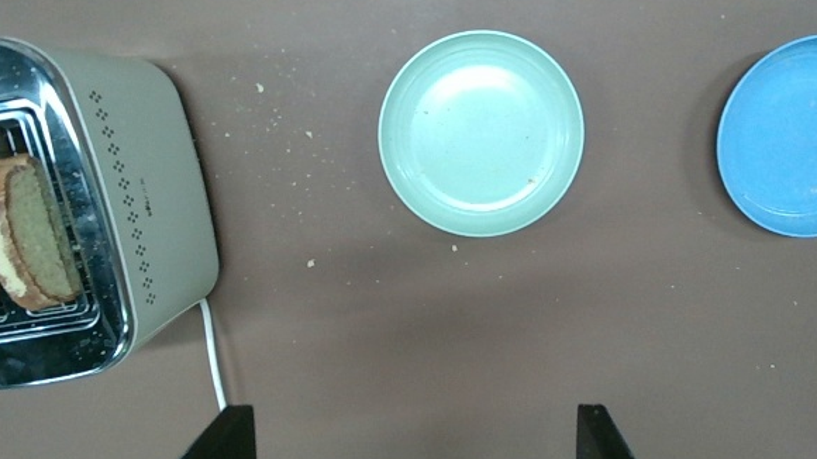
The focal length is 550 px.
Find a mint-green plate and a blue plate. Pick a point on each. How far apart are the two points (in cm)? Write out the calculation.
Mint-green plate: at (482, 133), depth ≈ 54.2 cm
Blue plate: at (812, 133), depth ≈ 54.4 cm
Offset in the image plane ≈ 33.2 cm
Depth offset = 54.4 − 54.2 = 0.2 cm
Straight-line distance = √(offset in the image plane² + depth offset²) = √(33.2² + 0.2²) = 33.2 cm
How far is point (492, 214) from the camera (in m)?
0.553
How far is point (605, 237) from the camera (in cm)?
56.8
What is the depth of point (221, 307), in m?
0.577
